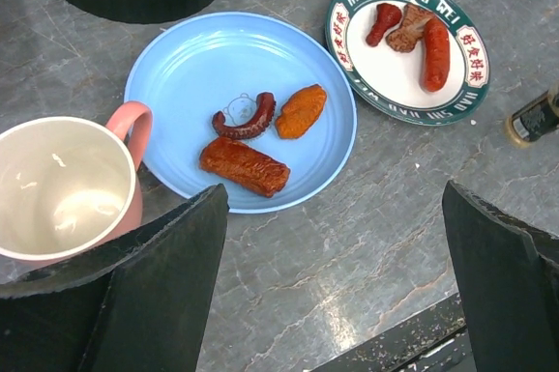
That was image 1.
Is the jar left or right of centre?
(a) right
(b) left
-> (a)
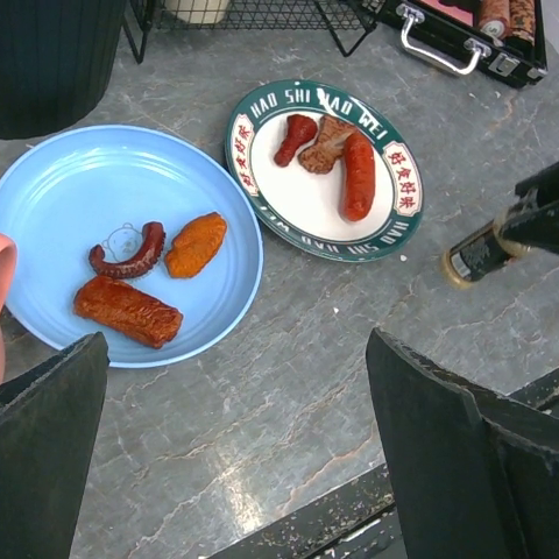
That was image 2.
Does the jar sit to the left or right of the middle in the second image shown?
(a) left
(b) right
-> (b)
